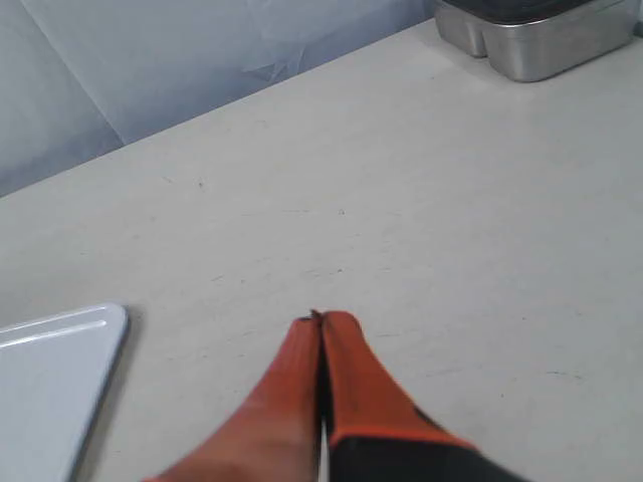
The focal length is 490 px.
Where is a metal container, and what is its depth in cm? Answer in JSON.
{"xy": [532, 34], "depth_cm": 42.8}
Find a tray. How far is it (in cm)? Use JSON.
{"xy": [60, 351], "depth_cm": 39.1}
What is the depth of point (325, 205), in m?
0.422
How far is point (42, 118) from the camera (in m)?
0.665
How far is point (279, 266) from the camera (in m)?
0.383
